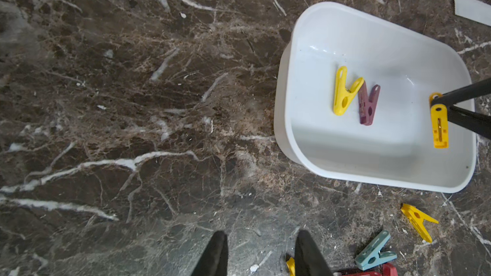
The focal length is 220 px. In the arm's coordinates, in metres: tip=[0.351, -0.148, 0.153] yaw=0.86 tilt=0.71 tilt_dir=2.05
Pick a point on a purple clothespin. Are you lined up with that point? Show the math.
Purple clothespin: at (367, 99)
Where the gripper would land if lowered straight down: (218, 196)
Gap right in the image ≈ 0.184 m
Gap up in the image ≈ 0.105 m
Image right, in the arm's axes = (cos(yaw), sin(yaw)) = (cos(0.86), sin(0.86)) = (0.652, 0.758)
Image up, in the arm's axes = (-sin(yaw), cos(yaw)) = (-0.758, 0.652)
Move = gap right × image right + gap up × image up = 0.184 × (0.652, 0.758) + 0.105 × (-0.758, 0.652) = (0.040, 0.208) m
Target = tip + move = (0.351, -0.148) + (0.040, 0.208) = (0.391, 0.060) m
Length of the move = √(0.040² + 0.208²) = 0.212 m
Lined up (within 0.02 m)? 0.212 ≥ 0.02, so no
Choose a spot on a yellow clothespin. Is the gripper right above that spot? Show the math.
Yellow clothespin: at (413, 214)
Where the gripper would land if lowered straight down: (218, 196)
Gap right in the image ≈ 0.249 m
Gap up in the image ≈ -0.031 m
Image right, in the arm's axes = (cos(yaw), sin(yaw)) = (cos(0.86), sin(0.86)) = (0.652, 0.758)
Image up, in the arm's axes = (-sin(yaw), cos(yaw)) = (-0.758, 0.652)
Move = gap right × image right + gap up × image up = 0.249 × (0.652, 0.758) + (-0.031) × (-0.758, 0.652) = (0.186, 0.169) m
Target = tip + move = (0.351, -0.148) + (0.186, 0.169) = (0.537, 0.021) m
Length of the move = √(0.186² + 0.169²) = 0.251 m
Lined up (within 0.02 m)? 0.251 ≥ 0.02, so no
